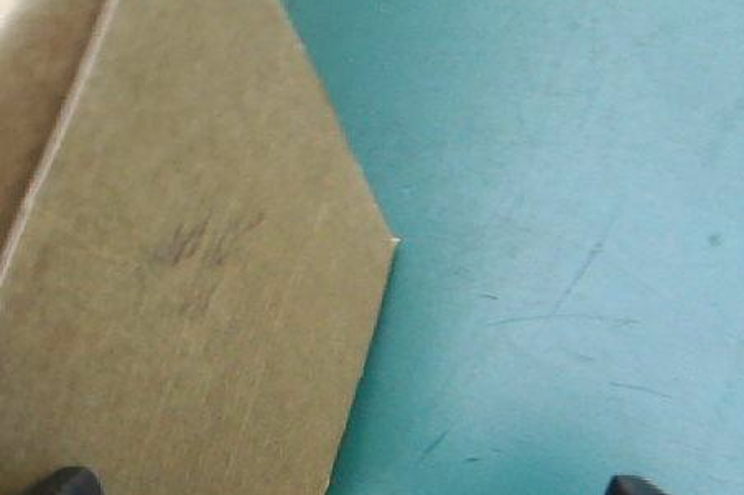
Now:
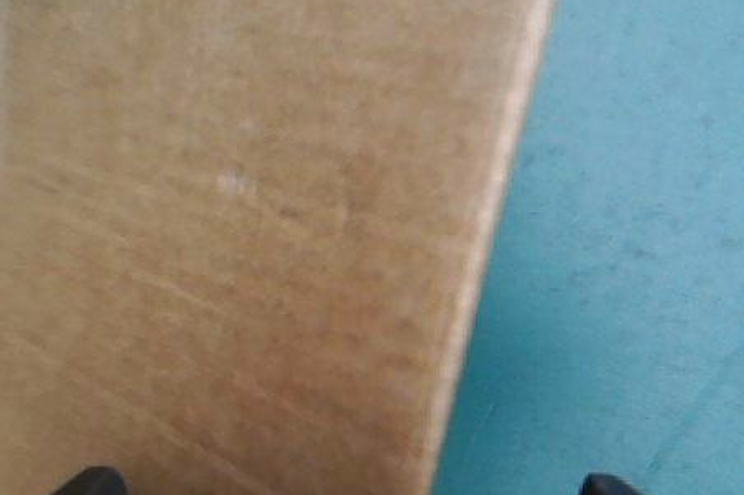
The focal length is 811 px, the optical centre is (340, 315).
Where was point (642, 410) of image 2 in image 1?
[724, 66]
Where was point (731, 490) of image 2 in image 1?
out of view
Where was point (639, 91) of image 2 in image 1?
out of view
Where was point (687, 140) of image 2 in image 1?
out of view
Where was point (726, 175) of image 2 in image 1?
out of view
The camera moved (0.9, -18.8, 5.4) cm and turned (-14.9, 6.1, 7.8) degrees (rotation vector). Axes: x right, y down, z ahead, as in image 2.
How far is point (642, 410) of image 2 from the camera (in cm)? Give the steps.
Same point in image 1: (724, 66)
Lens distortion: small
Without the rotation = (724, 66) rotated by (14.9, -6.1, -7.8) degrees = (610, -224)
Disparity in y = -224 - 410 = -634 px
Pixels from centre = -224 - 315 = -539 px
Depth = (focal length * move down - pixels from centre * move ahead) / disparity = (811 * (-18.8) - (-539) * 5.4) / (-634) = (-15246.8 - (-2910.6)) / (-634) = -12336.2 / (-634) = 19.5 cm
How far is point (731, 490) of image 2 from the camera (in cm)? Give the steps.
Same point in image 1: out of view, so can't triangulate
Depth ≈ 19.7 cm
